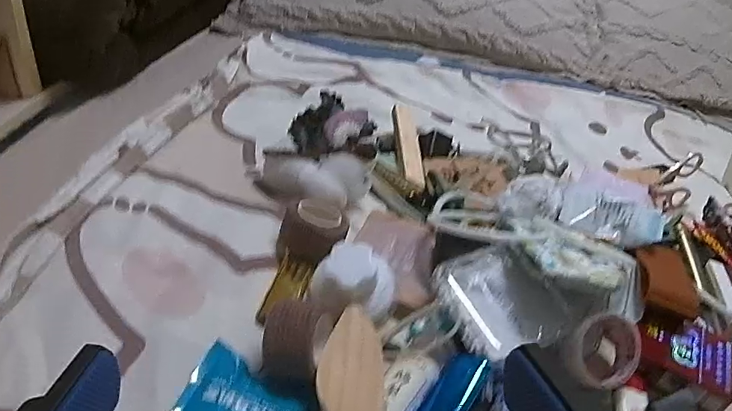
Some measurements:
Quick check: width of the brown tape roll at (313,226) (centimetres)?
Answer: Looks like 4.1 centimetres.
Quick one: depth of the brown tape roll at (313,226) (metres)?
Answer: I'd estimate 0.283 metres.
